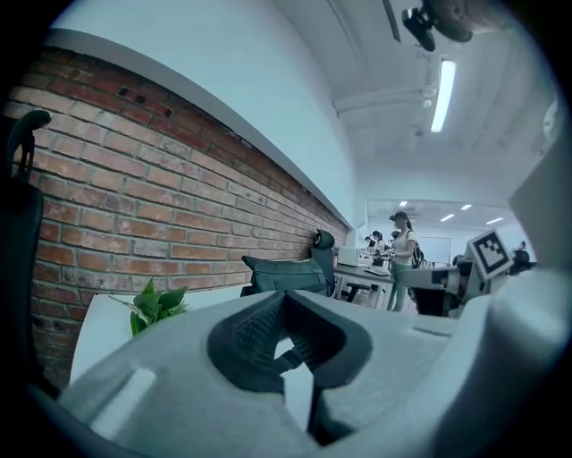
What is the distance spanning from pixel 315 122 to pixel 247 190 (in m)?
0.834

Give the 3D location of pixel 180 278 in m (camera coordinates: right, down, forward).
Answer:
(-0.378, 0.186, 0.397)

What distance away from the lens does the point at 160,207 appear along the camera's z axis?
13.36 inches

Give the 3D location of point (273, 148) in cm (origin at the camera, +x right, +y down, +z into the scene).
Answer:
(-5.2, -36.9, 57.7)

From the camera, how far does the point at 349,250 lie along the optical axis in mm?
1750

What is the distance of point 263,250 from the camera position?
74.1cm

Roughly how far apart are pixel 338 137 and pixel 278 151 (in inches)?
53.13

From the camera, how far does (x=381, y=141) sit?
6.840 ft

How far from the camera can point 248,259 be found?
33.4cm

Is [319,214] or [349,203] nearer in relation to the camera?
[319,214]

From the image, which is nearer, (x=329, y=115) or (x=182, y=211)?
(x=182, y=211)

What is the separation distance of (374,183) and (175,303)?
3295 mm

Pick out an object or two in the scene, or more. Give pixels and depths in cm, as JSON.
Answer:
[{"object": "bag", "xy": [284, 274], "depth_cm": 36.9}]

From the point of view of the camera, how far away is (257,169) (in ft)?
2.180

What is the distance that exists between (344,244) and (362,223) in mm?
587

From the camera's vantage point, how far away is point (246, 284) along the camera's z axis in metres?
0.651

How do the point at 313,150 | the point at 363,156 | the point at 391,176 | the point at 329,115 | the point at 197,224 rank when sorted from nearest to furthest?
the point at 197,224 < the point at 313,150 < the point at 329,115 < the point at 391,176 < the point at 363,156

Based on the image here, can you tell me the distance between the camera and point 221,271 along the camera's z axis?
53.7cm
